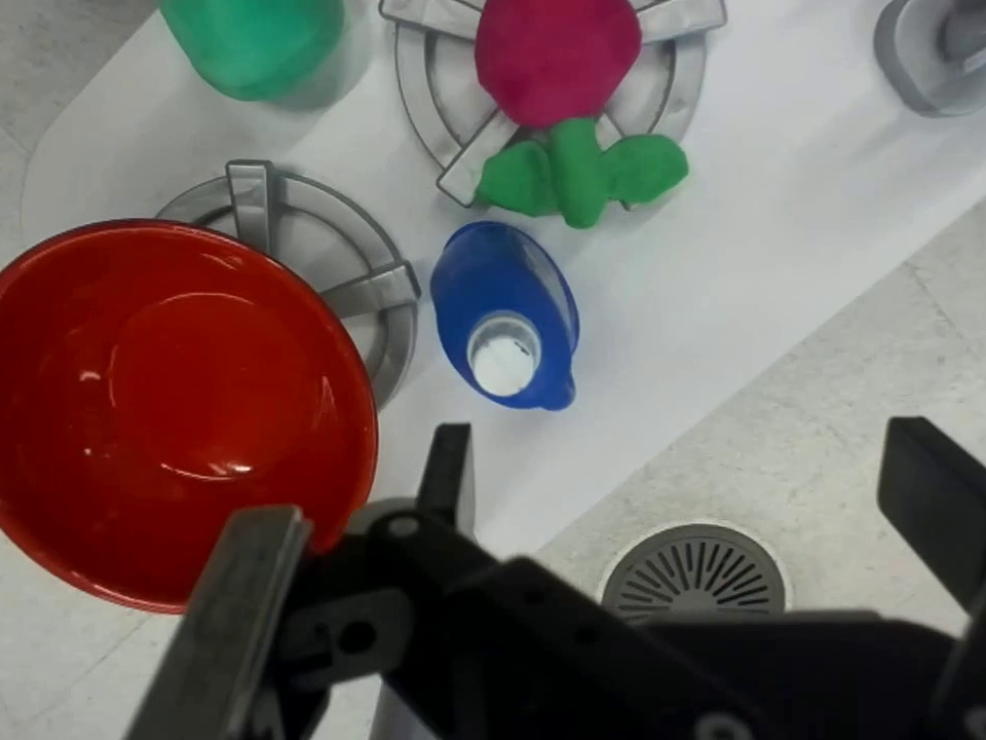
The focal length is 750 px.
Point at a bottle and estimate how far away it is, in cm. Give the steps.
Pixel: (255, 42)
Edges: (183, 50), (332, 50)
Apparent size = 332 - 183 = 149 px
Real size ~ 5.4 cm
Distance from the camera = focal length * real size / apparent size = 750 * 5.4 / 149 = 27.2 cm
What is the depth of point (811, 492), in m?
0.838
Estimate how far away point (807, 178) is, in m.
0.342
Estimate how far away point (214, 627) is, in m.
0.094
